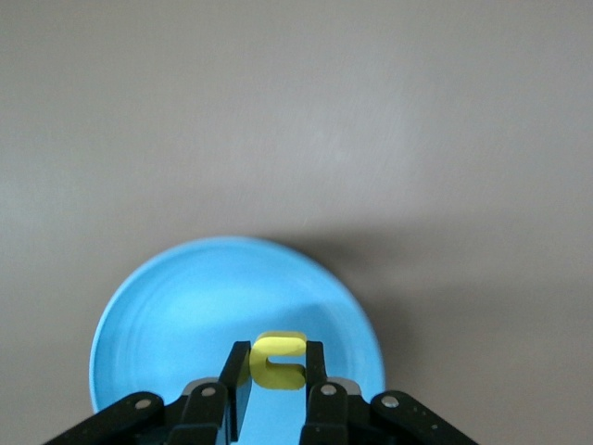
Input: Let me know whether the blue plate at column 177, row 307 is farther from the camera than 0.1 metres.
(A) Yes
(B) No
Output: (A) Yes
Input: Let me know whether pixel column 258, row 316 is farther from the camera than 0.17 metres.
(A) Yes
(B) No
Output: (A) Yes
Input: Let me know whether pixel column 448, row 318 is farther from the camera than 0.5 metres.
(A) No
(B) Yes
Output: (A) No
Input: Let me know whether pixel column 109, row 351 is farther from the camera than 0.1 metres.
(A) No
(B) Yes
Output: (B) Yes
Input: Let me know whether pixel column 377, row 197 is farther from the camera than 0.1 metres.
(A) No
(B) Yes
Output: (B) Yes
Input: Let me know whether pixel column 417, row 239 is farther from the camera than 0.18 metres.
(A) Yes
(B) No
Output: (A) Yes
